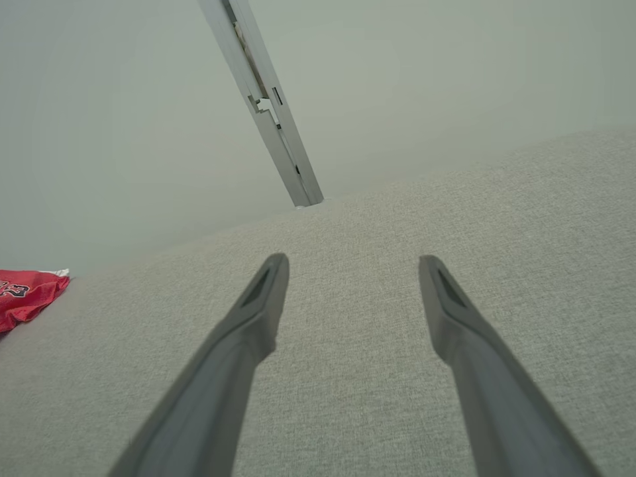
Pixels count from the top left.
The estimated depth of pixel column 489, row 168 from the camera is fifteen inches.
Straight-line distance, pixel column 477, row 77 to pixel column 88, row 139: thirty-three inches.
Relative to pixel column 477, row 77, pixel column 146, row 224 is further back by nine inches.
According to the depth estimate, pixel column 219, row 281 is fourteen inches from the camera.
